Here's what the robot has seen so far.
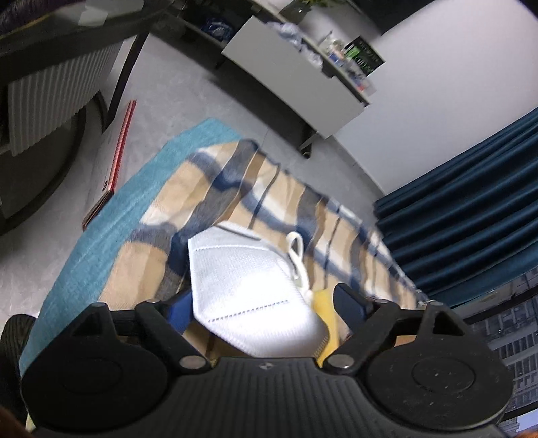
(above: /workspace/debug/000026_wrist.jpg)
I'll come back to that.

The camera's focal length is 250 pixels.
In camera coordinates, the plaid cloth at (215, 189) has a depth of 7.9 inches.
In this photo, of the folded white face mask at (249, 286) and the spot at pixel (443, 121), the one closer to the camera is the folded white face mask at (249, 286).
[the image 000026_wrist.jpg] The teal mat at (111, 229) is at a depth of 5.5 inches.
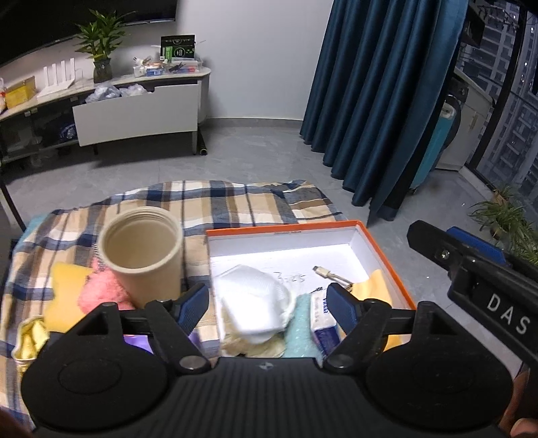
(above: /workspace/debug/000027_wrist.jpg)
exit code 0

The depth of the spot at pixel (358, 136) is 42.1 inches.
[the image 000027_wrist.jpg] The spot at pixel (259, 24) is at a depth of 42.1 inches.
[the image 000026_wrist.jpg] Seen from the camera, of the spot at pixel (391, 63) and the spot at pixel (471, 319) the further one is the spot at pixel (471, 319).
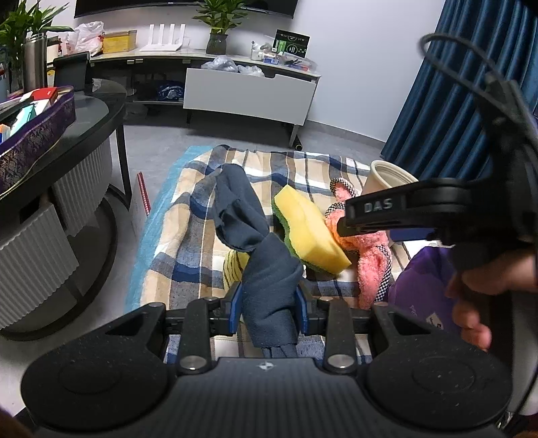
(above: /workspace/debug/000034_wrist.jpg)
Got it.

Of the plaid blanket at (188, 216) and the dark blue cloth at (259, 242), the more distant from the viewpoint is the plaid blanket.
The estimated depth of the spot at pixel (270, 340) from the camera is 5.0 inches.
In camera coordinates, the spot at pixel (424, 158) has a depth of 45.5 inches.
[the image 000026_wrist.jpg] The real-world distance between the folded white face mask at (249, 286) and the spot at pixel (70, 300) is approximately 4.3 inches.
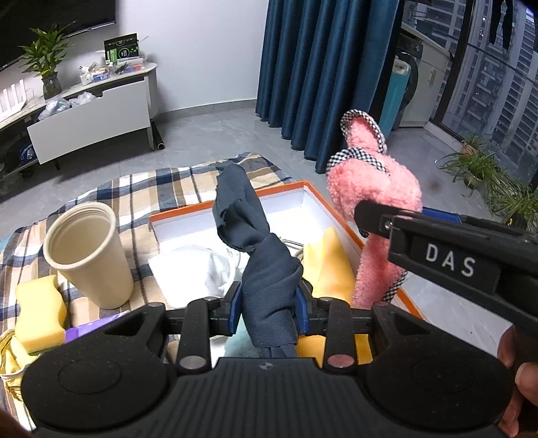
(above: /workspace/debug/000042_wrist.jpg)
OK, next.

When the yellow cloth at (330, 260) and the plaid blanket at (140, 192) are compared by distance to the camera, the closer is the yellow cloth.
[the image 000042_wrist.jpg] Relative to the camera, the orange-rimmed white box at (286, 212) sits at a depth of 14.0 inches.
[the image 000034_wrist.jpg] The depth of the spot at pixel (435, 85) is 39.7 inches.
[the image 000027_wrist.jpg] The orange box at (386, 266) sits 11.9 inches from the camera.
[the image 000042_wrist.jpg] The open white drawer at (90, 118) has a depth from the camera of 30.2 inches.
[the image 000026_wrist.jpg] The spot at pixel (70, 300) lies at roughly 4.2 inches from the camera.
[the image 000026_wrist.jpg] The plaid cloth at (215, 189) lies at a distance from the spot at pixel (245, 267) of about 3.6 inches.
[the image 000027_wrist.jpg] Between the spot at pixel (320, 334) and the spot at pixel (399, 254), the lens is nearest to the spot at pixel (320, 334).
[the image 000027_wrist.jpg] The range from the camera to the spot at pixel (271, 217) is 15.7 inches.
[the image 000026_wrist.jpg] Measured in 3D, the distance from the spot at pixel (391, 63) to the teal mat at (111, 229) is 57.6 inches.
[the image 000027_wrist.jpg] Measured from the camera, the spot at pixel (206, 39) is 41.9 inches away.
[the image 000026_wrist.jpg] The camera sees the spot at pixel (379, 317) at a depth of 3.2 inches.
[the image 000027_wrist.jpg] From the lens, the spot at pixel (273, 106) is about 59.8 inches away.
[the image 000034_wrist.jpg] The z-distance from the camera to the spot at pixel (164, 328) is 3.5 inches.
